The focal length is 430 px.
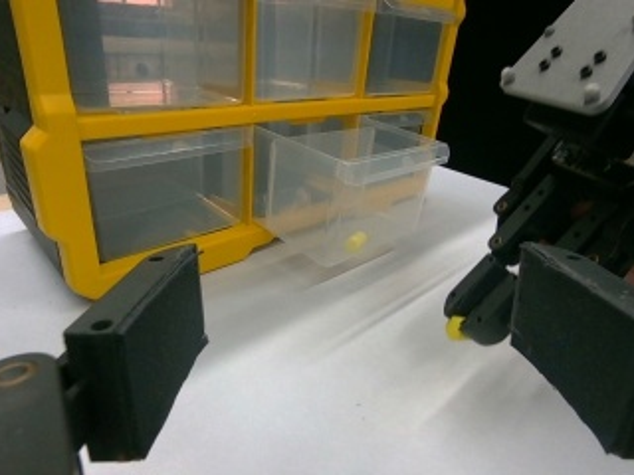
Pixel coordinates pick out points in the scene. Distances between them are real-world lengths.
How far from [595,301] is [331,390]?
0.594 ft

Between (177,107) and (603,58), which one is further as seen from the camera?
(177,107)

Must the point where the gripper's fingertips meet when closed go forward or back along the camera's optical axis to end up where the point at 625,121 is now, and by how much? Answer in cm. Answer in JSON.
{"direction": "forward", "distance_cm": 6.2}

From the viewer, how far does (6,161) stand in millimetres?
311

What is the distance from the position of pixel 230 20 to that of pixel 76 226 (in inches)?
6.42

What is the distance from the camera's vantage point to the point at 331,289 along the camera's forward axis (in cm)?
32.5

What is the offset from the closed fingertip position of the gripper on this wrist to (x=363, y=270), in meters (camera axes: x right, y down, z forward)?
(0.027, 0.020, 0.243)

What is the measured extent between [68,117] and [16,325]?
0.421 ft

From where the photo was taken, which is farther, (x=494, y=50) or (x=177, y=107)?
(x=494, y=50)

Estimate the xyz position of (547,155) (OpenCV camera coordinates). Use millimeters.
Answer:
(124, -44, 227)

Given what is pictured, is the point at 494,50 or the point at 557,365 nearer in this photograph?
the point at 557,365

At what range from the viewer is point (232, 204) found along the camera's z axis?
1.108 feet

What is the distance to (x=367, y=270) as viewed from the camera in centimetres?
35.7

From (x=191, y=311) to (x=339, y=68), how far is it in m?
0.32

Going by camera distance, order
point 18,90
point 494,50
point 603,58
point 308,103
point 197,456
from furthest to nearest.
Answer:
point 494,50 > point 308,103 > point 18,90 > point 197,456 > point 603,58

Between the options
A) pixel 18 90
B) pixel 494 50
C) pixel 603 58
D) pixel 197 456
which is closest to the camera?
pixel 603 58

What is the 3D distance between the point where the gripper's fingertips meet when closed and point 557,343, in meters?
0.05

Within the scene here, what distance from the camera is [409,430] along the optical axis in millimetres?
217

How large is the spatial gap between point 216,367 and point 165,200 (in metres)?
0.12

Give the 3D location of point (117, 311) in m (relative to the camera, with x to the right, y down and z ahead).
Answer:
(-0.033, 0.012, 0.071)

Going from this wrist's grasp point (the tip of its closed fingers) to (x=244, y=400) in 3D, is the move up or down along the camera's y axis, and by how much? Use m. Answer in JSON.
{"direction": "down", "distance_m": 0.078}

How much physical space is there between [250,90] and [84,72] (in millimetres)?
108

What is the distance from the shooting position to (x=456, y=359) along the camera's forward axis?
0.883 feet

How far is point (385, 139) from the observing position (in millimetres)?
373

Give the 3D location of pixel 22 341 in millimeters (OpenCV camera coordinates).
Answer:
(-167, 59, 245)

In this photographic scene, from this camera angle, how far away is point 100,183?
26.2 cm

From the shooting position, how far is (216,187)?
1.056 ft
